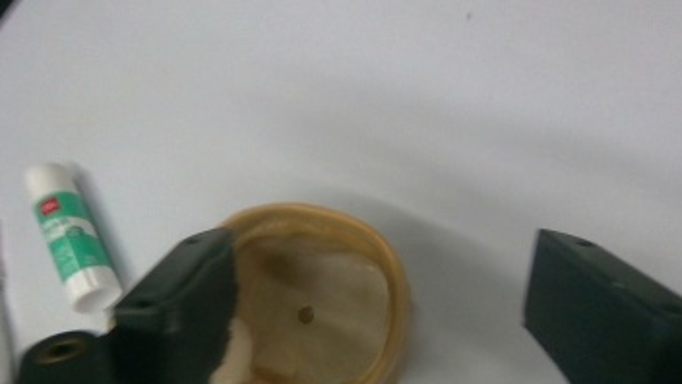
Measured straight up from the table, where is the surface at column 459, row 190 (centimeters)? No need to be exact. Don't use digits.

Zero centimetres.

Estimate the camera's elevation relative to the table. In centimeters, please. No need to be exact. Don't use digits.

Twenty centimetres.

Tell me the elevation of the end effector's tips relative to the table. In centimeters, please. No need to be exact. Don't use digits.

Nine centimetres.

